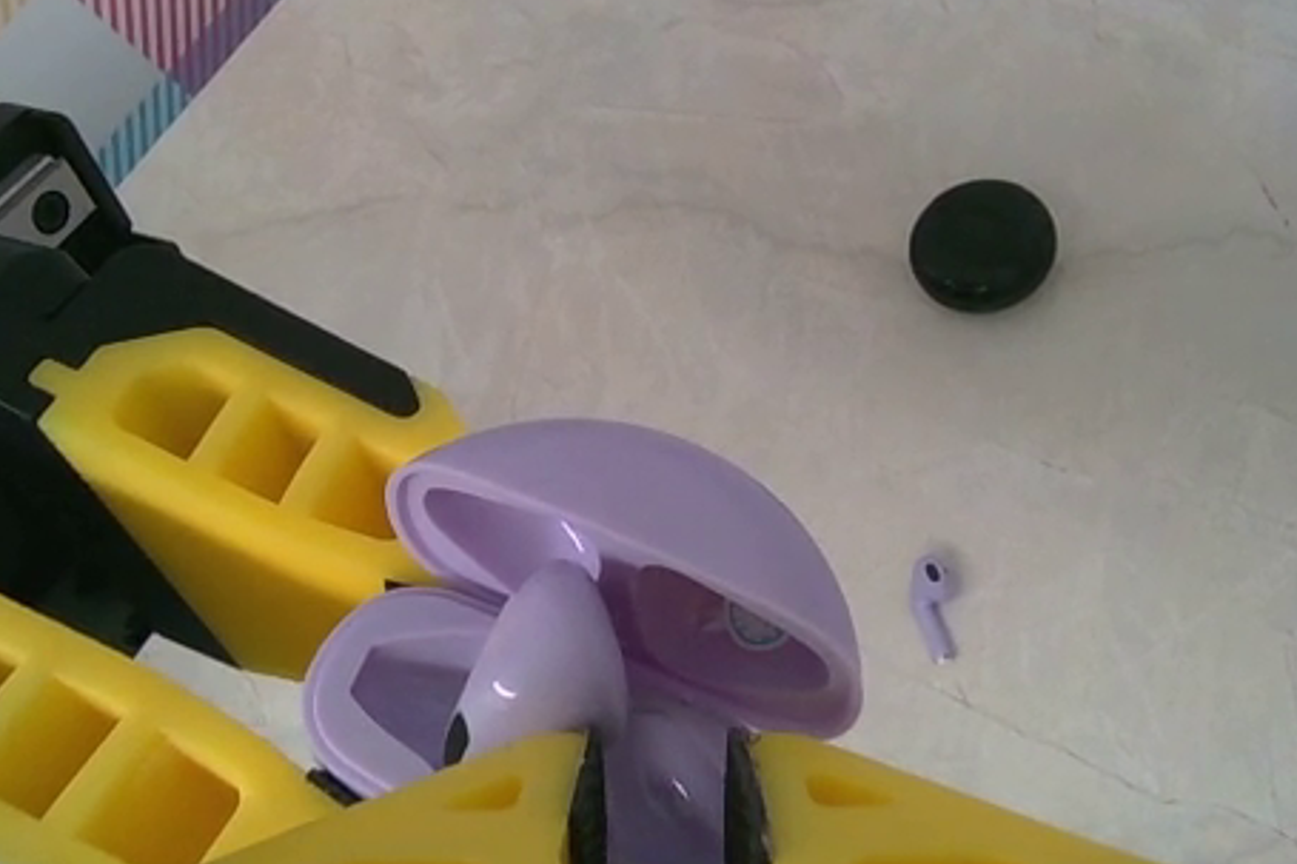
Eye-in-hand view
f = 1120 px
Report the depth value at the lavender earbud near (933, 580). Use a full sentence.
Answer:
Relative to the camera, the lavender earbud near (933, 580) sits at a depth of 35.3 centimeters.
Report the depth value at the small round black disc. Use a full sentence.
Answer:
Relative to the camera, the small round black disc sits at a depth of 38.2 centimeters.
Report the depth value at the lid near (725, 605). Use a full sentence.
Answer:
Relative to the camera, the lid near (725, 605) sits at a depth of 9.9 centimeters.
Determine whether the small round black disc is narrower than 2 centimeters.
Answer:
No
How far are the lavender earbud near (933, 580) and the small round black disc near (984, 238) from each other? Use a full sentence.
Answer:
From the lavender earbud near (933, 580) to the small round black disc near (984, 238) it is 11.8 centimeters.
